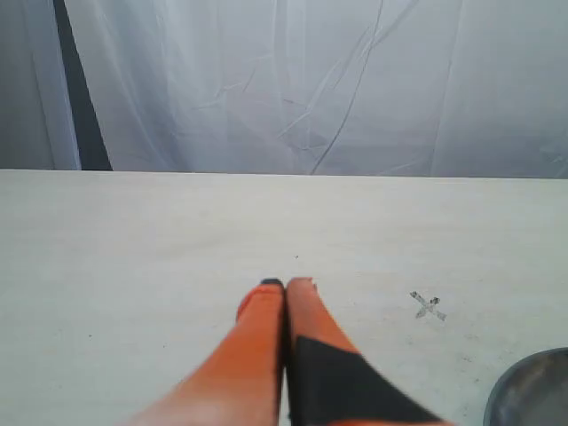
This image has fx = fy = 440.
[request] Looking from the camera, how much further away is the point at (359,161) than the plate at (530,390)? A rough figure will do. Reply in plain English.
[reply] About 52 centimetres.
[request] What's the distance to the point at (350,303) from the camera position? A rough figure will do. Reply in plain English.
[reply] It's about 43 centimetres away.
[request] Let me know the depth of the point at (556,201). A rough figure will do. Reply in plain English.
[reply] 67 centimetres from the camera.
